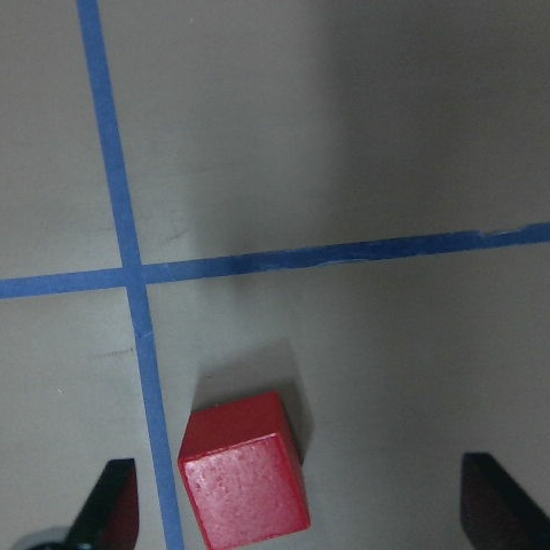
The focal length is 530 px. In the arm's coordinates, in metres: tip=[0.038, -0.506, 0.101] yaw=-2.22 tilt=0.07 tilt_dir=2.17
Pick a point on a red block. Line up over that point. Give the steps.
Red block: at (240, 458)
Going straight down, the gripper lands at: (283, 354)
Error right in the picture ≈ -0.020 m
Error up in the picture ≈ -0.032 m
Picture right, in the arm's axes = (cos(yaw), sin(yaw)) = (cos(-2.22), sin(-2.22)) = (-0.605, -0.797)
Picture up, in the arm's axes = (-sin(yaw), cos(yaw)) = (0.797, -0.605)
Move = error right · picture right + error up · picture up = -0.020 · (-0.605, -0.797) + (-0.032) · (0.797, -0.605) = (-0.013, 0.035) m
Goal = tip + move = (0.038, -0.506) + (-0.013, 0.035) = (0.025, -0.471) m
Distance to move = √((-0.013)² + 0.035²) = 0.037 m
Lined up already (within 0.02 m)? 0.037 ≥ 0.02, so no
